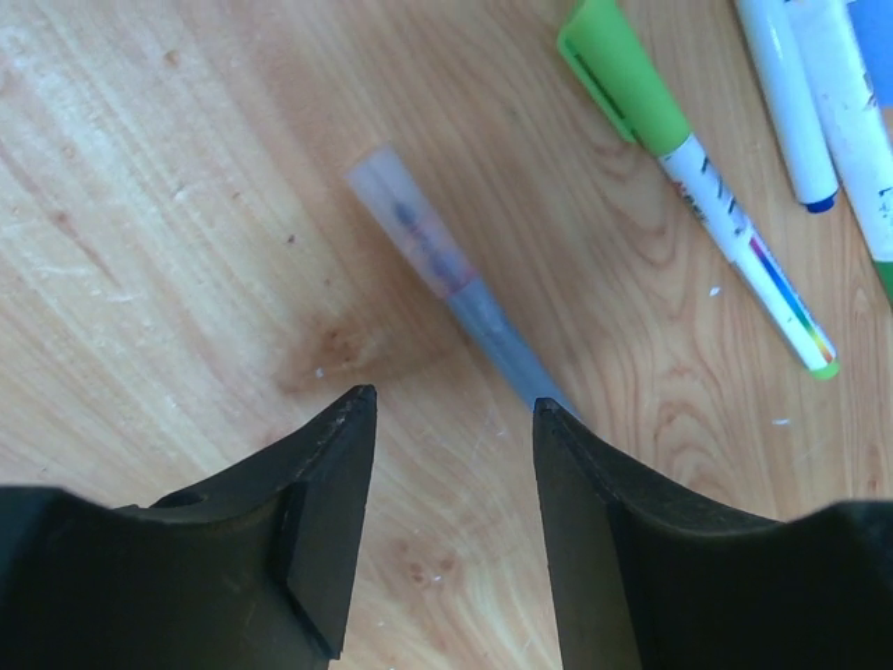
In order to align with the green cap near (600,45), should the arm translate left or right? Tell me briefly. Should be right.
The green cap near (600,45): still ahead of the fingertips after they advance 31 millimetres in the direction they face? Yes
